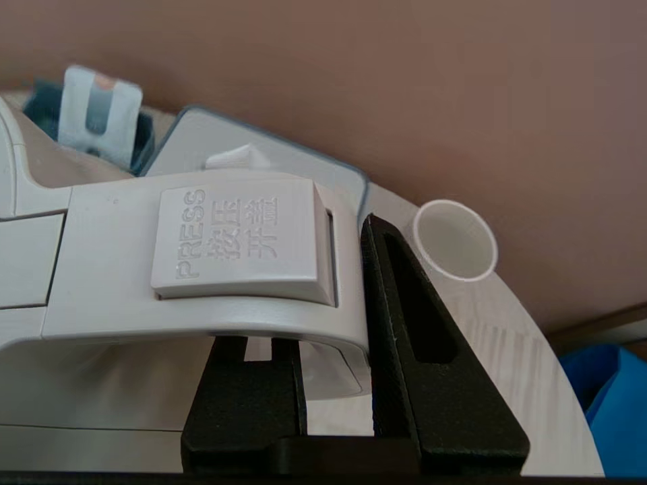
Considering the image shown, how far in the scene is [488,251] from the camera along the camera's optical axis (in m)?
0.36

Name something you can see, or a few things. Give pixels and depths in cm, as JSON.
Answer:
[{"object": "white tumbler", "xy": [455, 238], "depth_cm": 38.5}]

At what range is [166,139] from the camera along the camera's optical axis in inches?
13.40

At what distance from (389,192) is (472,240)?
0.14 meters

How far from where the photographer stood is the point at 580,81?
37.9cm

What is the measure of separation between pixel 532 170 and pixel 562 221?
0.10 meters

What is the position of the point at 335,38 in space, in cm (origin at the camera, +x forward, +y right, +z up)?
(37.5, 1.0, 17.6)

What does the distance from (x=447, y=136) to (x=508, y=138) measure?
0.191ft

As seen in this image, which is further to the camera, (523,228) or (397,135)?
(523,228)

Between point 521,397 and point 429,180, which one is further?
point 429,180

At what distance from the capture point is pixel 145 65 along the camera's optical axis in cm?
42.1

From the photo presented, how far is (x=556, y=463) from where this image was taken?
39.5 cm

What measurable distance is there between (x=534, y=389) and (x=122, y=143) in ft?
1.48

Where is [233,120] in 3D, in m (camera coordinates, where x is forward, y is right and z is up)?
(0.365, -0.077, 0.104)

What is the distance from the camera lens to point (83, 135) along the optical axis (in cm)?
38.0

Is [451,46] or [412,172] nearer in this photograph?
[451,46]

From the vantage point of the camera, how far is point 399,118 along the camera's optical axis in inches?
17.23

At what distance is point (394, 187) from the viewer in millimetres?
527
